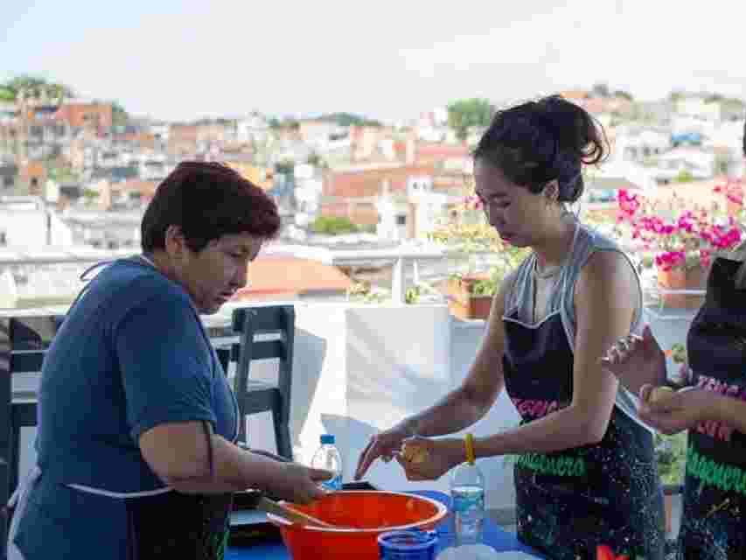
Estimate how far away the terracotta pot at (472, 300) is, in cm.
445.7
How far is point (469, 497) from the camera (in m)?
1.75
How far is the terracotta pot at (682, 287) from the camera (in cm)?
465.6
